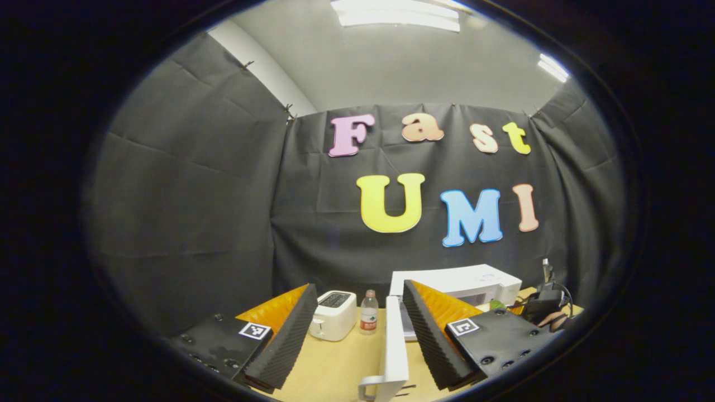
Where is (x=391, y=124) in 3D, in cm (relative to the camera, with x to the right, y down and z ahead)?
(22.1, -58.5, 103.3)

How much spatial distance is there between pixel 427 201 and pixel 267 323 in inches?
35.24

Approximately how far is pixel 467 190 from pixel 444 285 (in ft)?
2.009

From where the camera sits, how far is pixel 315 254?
0.872 meters

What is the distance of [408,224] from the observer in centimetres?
84.3

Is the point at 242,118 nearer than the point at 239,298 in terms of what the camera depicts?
No

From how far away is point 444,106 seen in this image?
0.989 meters

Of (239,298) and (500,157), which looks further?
(500,157)

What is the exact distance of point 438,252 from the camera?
78.9 cm

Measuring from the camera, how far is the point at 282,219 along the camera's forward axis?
3.089ft

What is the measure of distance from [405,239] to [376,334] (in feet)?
1.713

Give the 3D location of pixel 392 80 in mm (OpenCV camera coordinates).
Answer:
(469, -1872, 1795)

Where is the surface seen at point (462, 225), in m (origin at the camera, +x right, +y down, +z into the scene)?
(0.541, 0.120, 0.794)

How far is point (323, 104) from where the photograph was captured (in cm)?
238.3

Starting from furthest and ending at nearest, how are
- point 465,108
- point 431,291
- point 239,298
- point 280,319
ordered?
point 465,108 → point 239,298 → point 431,291 → point 280,319

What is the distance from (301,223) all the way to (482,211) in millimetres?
989

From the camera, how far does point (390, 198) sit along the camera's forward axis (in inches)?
35.37

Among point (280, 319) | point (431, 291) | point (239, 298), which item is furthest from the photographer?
point (239, 298)

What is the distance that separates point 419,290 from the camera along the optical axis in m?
0.121

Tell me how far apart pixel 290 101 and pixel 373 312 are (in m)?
2.521

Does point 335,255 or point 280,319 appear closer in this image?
point 280,319

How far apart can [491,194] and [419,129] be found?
62.4 cm

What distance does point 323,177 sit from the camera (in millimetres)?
1000
